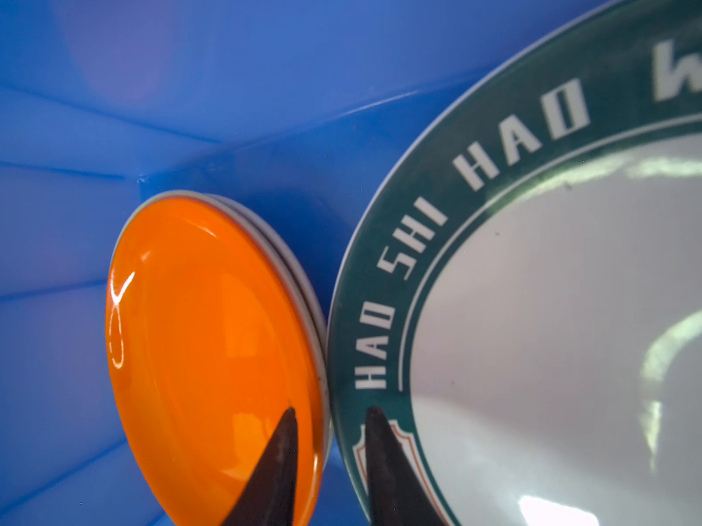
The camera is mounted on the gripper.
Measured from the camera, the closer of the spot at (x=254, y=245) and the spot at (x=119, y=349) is the spot at (x=254, y=245).
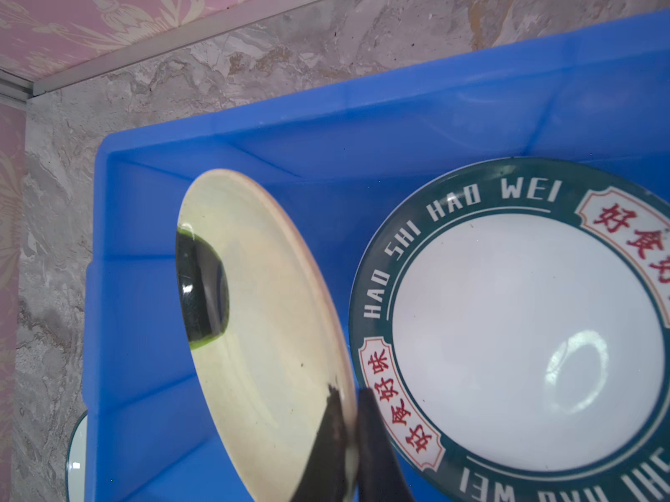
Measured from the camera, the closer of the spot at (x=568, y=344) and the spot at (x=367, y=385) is the spot at (x=568, y=344).
